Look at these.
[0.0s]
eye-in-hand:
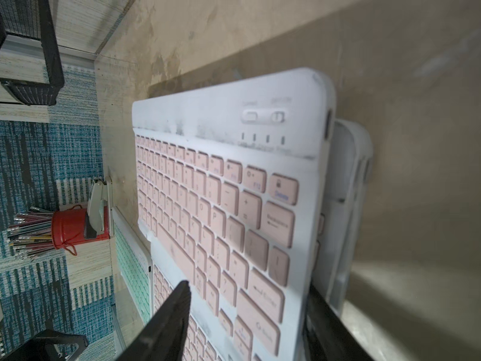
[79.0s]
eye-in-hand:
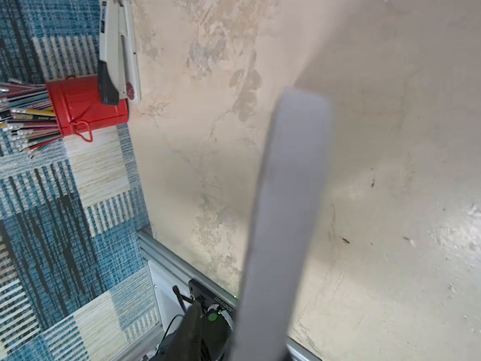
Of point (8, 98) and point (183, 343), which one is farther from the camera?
point (8, 98)

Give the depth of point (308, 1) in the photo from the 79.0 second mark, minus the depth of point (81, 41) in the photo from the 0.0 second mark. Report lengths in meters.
-0.236

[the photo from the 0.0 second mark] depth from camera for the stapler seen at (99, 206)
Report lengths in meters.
0.496

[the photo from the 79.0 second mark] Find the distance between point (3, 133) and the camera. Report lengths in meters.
0.460

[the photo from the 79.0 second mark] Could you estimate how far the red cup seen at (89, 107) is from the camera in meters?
0.463

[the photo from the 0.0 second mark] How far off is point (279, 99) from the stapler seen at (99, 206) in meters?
0.555

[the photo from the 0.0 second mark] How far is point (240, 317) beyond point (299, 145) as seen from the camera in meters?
0.038

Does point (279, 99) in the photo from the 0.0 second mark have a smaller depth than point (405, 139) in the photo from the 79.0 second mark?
yes

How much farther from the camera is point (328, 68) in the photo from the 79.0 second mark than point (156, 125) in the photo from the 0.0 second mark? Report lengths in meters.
0.045

